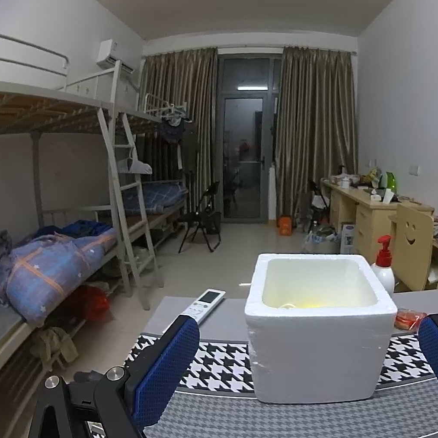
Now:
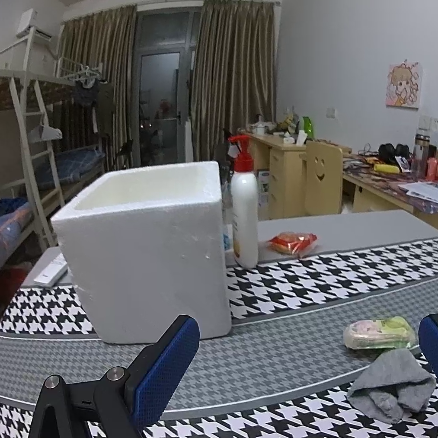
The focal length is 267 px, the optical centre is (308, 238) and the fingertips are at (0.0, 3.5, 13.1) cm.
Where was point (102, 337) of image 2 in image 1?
[259, 397]
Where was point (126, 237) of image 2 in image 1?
[322, 334]
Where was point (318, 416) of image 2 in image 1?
out of view
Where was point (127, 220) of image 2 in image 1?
[326, 322]
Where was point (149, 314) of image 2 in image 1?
[316, 385]
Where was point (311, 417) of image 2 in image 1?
out of view
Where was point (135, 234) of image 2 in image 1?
[330, 332]
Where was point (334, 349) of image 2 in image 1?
out of view
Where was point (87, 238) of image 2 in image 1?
[283, 332]
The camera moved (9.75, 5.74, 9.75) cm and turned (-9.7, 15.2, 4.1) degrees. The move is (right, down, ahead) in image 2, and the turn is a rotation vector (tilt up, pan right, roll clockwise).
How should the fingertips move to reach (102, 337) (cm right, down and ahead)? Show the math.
Same point in image 1: (259, 397)
Lens distortion: too large to triangulate
Estimated depth ≈ 21.5 cm
Right of the camera ≈ -22.9 cm
Down from the camera ≈ 11.0 cm
From the fingertips = (right, down, depth) - fingertips = (-22.9, 11.0, 21.5) - (0.0, 3.5, 13.1) = (-22.9, 7.5, 8.4) cm
Between the fingers? no
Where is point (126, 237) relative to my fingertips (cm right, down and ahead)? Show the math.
Same point in image 1: (322, 334)
Lens distortion: too large to triangulate
Estimated depth ≈ 18.5 cm
Right of the camera ≈ -15.1 cm
Down from the camera ≈ -0.1 cm
From the fingertips = (right, down, depth) - fingertips = (-15.1, -0.1, 18.5) - (0.0, 3.5, 13.1) = (-15.1, -3.6, 5.4) cm
Between the fingers? no
